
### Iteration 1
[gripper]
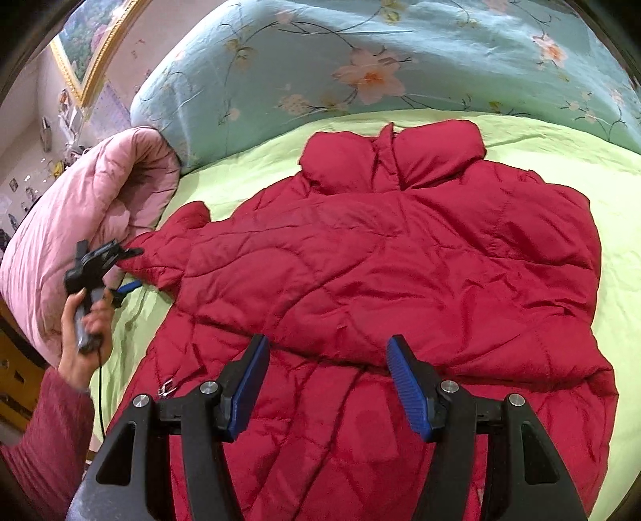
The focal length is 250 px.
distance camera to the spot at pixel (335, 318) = 19 centimeters.
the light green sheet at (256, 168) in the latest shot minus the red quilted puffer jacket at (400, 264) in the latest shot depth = 28 centimeters.
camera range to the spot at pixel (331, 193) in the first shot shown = 32 centimeters.

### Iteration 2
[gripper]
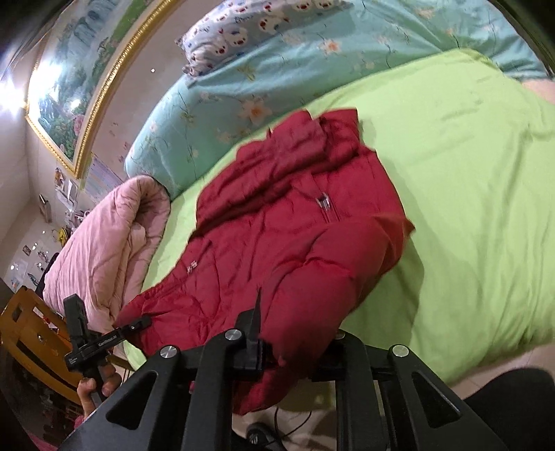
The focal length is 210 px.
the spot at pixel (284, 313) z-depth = 8 centimeters.

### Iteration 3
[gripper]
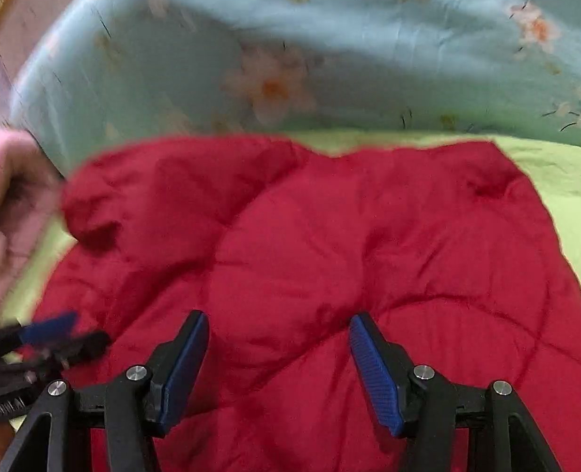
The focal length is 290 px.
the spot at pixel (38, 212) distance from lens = 50 centimeters.
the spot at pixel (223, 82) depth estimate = 30 centimeters.
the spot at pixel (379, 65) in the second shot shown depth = 44 centimeters.
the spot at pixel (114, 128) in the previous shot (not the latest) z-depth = 86 centimeters.

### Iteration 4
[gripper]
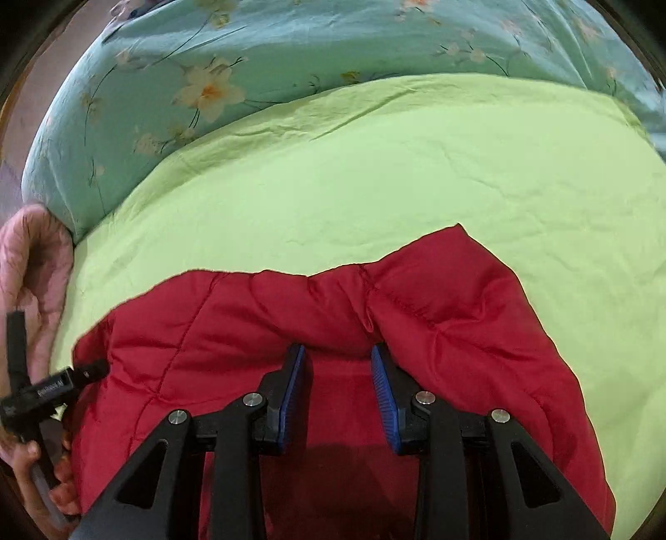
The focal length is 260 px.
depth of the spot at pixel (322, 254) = 22 centimeters.
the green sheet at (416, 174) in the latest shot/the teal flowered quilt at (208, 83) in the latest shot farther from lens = The teal flowered quilt.

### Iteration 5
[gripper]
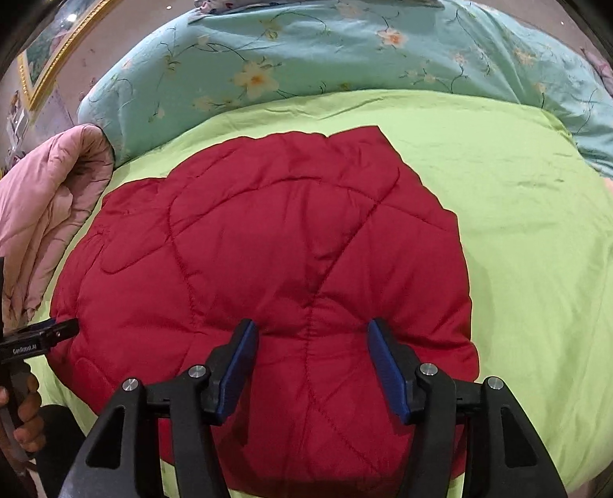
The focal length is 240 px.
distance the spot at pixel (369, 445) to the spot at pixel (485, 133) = 49 centimeters.
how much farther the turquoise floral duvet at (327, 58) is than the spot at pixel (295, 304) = 31 centimeters.
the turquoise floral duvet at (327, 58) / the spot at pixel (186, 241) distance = 52 centimeters.
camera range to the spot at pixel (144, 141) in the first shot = 45 centimeters.
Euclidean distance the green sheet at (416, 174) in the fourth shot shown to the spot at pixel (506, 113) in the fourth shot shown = 19 centimeters.
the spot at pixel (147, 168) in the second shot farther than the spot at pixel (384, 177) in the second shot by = 56 centimeters.
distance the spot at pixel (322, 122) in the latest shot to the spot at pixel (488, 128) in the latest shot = 35 centimeters.
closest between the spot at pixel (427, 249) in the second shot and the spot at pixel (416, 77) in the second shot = The spot at pixel (427, 249) in the second shot.
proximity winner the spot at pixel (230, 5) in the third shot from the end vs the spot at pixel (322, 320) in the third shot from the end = The spot at pixel (322, 320) in the third shot from the end.
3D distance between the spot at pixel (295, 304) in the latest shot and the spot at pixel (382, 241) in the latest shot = 5 centimeters.
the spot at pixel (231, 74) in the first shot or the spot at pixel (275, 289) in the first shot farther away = The spot at pixel (231, 74) in the first shot.
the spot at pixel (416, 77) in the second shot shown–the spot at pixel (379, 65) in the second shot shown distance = 13 centimeters.
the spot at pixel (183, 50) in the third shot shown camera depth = 27 centimeters.
